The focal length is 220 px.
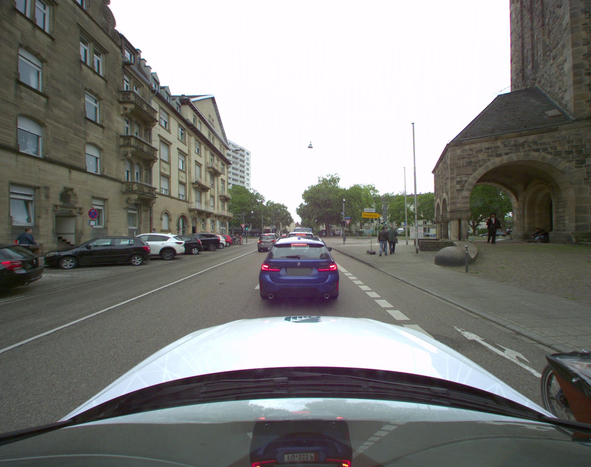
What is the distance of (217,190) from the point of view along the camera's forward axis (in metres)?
38.6

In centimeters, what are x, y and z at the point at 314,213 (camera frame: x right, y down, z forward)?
(463, -591, 6898)

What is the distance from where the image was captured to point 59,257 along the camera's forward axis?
9852 millimetres

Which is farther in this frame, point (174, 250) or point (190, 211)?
point (190, 211)

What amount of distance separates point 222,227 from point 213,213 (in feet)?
23.3

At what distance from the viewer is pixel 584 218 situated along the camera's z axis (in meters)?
11.4

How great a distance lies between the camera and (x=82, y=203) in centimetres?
1455

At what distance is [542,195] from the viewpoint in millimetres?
15045

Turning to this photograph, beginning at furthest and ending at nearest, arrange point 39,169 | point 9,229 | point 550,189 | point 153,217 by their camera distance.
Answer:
point 153,217, point 550,189, point 39,169, point 9,229

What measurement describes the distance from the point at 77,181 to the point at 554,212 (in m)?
29.5

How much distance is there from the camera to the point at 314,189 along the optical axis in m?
71.0

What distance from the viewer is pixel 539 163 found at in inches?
486

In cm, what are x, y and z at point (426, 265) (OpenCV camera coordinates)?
(530, 136, 922)

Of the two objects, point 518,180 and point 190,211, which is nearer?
point 518,180

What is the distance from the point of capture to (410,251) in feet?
48.4

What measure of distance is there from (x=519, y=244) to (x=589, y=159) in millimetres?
5097

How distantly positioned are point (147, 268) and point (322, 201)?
6134cm

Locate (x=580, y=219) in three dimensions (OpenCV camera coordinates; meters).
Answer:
(14.58, -0.65, 11.48)

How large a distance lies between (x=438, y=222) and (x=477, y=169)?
6.90 metres

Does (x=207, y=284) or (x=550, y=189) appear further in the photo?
(x=550, y=189)

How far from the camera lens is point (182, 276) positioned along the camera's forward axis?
8392mm

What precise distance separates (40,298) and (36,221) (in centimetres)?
1013

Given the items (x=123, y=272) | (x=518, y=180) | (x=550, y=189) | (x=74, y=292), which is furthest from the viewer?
(x=518, y=180)
